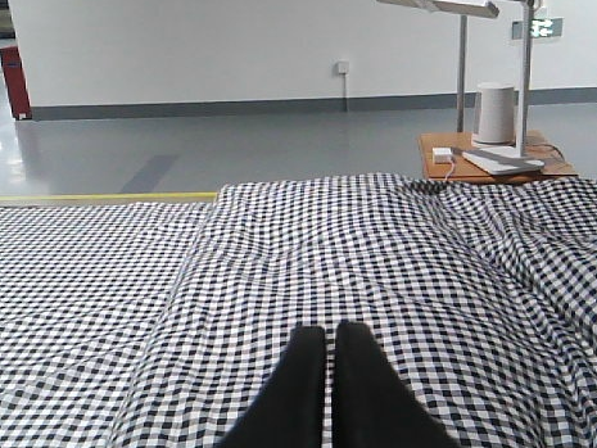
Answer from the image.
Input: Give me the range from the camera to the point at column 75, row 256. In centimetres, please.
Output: 135.9 centimetres, roughly.
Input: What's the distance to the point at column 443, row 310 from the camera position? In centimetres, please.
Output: The point at column 443, row 310 sits about 80.2 centimetres away.
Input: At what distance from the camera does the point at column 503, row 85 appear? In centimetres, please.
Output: It's roughly 187.9 centimetres from the lens.
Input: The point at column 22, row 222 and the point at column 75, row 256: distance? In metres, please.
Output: I get 0.298 metres.
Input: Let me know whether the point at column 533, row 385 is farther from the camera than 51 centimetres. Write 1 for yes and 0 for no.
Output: 1
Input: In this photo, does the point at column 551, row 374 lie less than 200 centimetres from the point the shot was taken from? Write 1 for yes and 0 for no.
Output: 1
